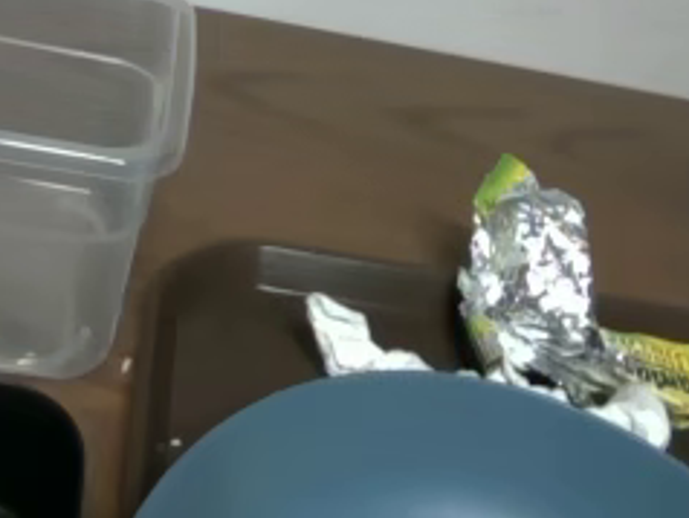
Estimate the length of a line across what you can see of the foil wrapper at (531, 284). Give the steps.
Actual span ≈ 5.3 cm
Edges: (463, 304), (591, 267)
Span in pixels = sqrt((591 - 463)^2 + (304 - 267)^2) = 133 px
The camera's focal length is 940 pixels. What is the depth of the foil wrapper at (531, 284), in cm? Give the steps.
Distance from the camera = focal length * actual span / span in pixels = 940 * 5.3 / 133 = 37.5 cm
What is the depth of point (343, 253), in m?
0.393
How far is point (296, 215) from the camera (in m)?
0.442
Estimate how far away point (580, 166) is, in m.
0.553
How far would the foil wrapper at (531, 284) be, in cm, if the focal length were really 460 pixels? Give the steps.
Distance from the camera = focal length * actual span / span in pixels = 460 * 5.3 / 133 = 18.3 cm
